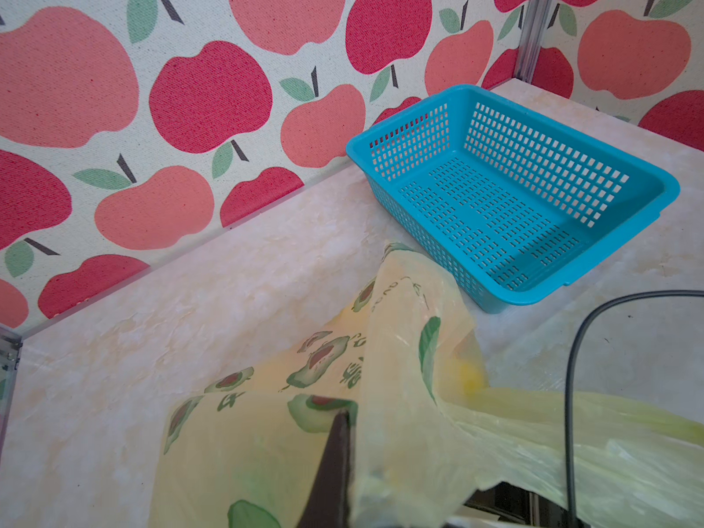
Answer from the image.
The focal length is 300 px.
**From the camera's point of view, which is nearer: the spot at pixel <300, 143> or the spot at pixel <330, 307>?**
the spot at pixel <330, 307>

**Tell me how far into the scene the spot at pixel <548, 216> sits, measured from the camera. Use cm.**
45 cm

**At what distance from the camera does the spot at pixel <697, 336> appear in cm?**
33 cm

